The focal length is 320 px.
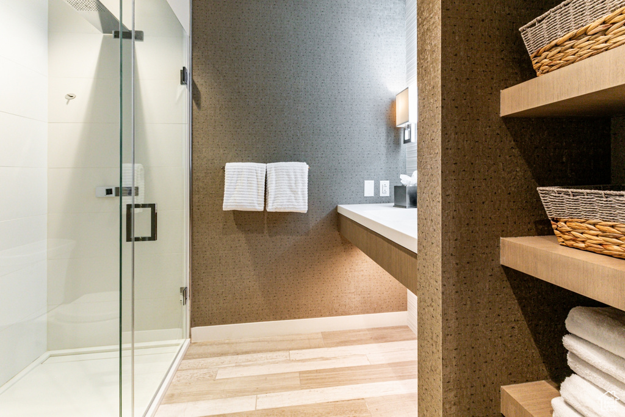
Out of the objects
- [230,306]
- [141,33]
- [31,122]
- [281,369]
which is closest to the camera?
[31,122]

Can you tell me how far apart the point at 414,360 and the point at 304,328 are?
70 cm

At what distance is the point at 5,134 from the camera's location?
77cm

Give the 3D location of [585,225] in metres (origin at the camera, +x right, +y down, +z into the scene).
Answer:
(0.44, 0.03, 0.51)

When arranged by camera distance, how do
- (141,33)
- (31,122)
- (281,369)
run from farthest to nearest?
1. (281,369)
2. (141,33)
3. (31,122)

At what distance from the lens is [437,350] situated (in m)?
0.67

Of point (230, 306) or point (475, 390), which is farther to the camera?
point (230, 306)

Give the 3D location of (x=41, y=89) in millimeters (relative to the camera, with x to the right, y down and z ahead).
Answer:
(-718, -316, 853)

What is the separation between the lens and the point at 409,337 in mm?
2020

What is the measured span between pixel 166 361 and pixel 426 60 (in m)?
1.77

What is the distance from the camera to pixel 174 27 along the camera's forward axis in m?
1.72

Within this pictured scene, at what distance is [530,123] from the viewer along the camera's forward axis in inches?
26.3

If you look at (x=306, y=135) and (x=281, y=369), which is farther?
(x=306, y=135)

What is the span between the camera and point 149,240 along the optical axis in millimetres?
1464

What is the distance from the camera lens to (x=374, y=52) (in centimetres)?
214

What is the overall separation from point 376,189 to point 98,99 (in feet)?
5.28

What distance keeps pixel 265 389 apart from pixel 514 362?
4.00 ft

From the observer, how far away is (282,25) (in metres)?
2.03

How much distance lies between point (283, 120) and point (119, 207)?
1157 millimetres

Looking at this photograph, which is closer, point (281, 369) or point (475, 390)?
point (475, 390)

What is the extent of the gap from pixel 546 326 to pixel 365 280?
1.52 metres

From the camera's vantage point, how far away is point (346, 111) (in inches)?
83.0

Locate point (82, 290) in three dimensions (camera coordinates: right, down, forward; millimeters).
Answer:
(-720, 258, 1005)
